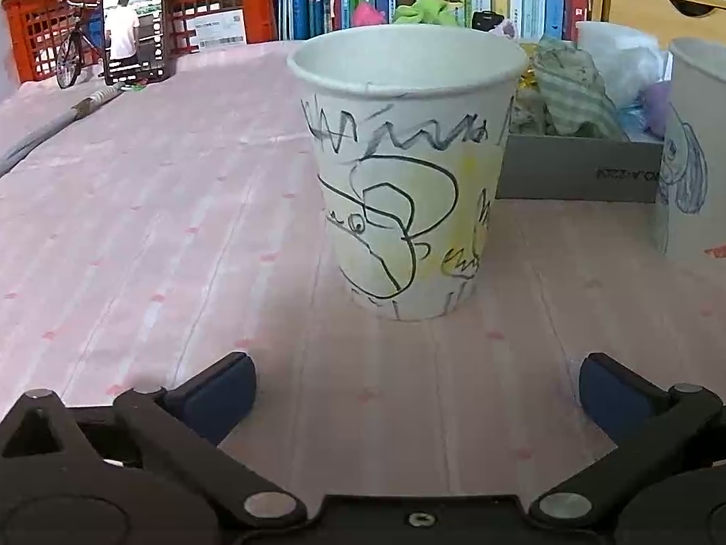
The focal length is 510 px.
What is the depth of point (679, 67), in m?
0.170
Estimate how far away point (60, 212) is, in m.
0.236
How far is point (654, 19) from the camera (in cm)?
51.6
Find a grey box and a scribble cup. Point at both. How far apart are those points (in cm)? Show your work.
Grey box: at (579, 166), depth ~ 22.9 cm
Scribble cup: at (407, 170), depth ~ 13.7 cm
Gap across the image ~ 8.0 cm
Depth gap = 22.9 - 13.7 = 9.2 cm
Distance = sqrt(gap across the image**2 + depth gap**2) = sqrt(8.0**2 + 9.2**2) = 12.2 cm
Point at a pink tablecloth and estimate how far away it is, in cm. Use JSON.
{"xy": [121, 231], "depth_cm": 22.1}
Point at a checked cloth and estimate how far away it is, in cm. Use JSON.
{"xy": [569, 92], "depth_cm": 21.5}
